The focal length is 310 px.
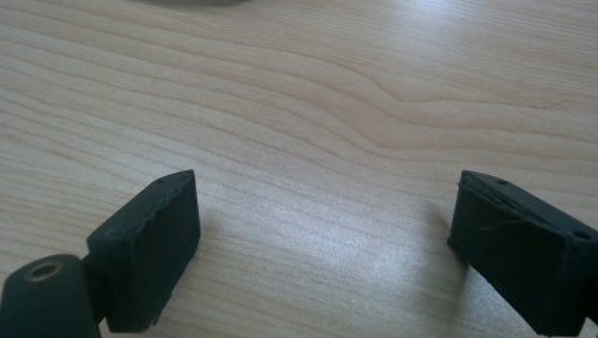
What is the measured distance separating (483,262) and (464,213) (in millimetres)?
13

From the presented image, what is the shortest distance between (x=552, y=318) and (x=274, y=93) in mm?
111

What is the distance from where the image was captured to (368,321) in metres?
0.091

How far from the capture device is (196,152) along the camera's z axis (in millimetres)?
117

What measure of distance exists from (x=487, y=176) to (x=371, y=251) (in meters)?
0.041

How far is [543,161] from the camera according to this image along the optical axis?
0.114 m

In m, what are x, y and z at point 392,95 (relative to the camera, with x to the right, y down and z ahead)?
(0.040, -0.031, 0.129)

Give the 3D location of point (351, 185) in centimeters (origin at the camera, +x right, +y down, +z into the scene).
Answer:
(1.9, 0.6, 11.0)

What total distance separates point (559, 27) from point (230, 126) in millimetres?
165

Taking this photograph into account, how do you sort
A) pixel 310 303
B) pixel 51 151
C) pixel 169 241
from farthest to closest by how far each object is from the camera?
pixel 51 151
pixel 310 303
pixel 169 241

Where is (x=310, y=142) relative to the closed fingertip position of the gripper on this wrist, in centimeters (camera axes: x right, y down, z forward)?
(-0.4, -1.6, 0.6)

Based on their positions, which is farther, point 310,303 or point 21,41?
point 21,41

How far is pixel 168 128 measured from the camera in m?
0.122

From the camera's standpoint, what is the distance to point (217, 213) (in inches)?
4.18

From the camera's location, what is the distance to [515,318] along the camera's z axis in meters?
0.091

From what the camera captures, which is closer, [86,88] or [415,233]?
[415,233]

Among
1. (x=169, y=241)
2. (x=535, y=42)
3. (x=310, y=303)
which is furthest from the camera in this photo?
(x=535, y=42)

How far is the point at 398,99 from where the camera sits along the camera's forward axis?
5.04 inches

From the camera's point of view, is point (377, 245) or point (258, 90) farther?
point (258, 90)

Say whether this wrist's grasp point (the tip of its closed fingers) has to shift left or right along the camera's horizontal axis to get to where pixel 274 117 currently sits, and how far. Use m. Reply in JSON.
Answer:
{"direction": "left", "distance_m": 0.019}

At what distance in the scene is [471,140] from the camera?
11.9 centimetres

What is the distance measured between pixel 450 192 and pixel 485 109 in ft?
0.142

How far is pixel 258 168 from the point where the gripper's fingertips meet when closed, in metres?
0.024

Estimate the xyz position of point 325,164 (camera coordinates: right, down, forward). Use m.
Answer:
(0.010, -0.002, 0.114)

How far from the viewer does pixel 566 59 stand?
0.455 feet

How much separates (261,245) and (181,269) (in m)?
0.029

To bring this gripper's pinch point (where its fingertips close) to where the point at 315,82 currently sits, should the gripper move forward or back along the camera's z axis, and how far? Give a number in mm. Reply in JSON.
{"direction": "forward", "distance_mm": 20}
